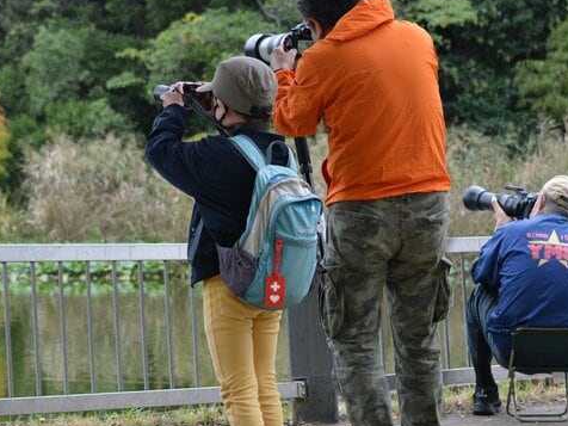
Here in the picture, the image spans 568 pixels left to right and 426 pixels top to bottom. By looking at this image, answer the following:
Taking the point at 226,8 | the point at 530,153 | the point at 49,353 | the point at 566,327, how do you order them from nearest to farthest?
the point at 566,327 → the point at 49,353 → the point at 530,153 → the point at 226,8

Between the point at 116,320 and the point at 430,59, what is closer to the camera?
the point at 430,59

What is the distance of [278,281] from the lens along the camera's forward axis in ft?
28.7

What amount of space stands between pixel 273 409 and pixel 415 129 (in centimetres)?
115

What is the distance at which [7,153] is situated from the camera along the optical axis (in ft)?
199

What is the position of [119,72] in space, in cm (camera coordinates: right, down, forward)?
(-442, -379, 6994)

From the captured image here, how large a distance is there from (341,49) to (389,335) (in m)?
10.1

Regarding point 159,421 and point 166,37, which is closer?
point 159,421

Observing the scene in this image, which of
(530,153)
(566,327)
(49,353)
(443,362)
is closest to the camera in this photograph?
(566,327)

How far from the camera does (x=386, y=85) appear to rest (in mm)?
9264

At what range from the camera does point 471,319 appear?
13951 millimetres

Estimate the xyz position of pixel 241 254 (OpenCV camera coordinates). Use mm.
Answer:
(-142, 140, 8691)

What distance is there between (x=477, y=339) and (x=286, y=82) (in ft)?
15.3

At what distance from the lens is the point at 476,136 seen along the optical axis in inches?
1887

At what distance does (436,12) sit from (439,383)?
163 ft

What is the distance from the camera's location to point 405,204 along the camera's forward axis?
30.7ft

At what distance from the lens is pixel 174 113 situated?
29.9 feet

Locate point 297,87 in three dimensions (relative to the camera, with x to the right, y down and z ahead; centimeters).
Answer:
(5, -45, 936)

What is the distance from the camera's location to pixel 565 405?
1460 centimetres

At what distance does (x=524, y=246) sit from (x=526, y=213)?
719 mm

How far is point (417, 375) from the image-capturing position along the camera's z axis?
387 inches

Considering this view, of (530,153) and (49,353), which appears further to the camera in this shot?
(530,153)

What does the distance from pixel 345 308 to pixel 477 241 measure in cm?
514
